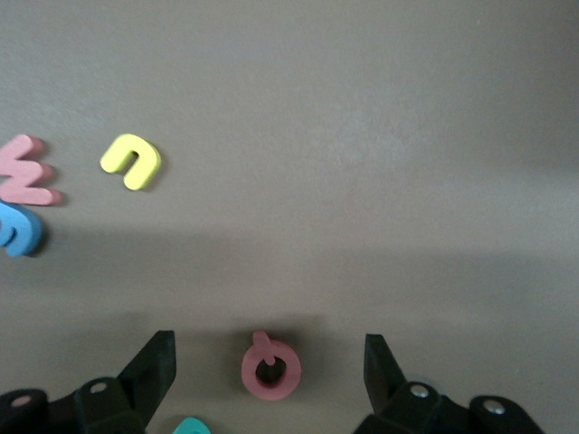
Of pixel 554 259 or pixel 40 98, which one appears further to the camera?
pixel 554 259

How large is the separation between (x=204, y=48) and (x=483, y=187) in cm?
17.0

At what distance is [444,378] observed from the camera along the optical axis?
8.14 inches

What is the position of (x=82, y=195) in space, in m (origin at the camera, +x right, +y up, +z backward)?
(-0.109, 0.013, -0.180)

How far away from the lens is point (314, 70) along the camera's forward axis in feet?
0.607

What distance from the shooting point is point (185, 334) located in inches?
7.53

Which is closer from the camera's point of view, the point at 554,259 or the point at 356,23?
the point at 356,23

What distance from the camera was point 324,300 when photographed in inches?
7.74

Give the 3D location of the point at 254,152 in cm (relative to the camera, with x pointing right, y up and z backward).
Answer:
(-2.0, 3.6, -18.6)

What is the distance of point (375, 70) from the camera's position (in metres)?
0.188

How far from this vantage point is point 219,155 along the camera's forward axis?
0.606 ft

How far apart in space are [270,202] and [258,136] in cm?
3.6

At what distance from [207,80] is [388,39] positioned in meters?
0.099

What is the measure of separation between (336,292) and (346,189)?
0.190 feet

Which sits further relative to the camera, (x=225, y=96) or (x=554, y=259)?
(x=554, y=259)

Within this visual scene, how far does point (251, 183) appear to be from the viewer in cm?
18.7

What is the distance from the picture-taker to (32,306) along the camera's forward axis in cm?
18.3
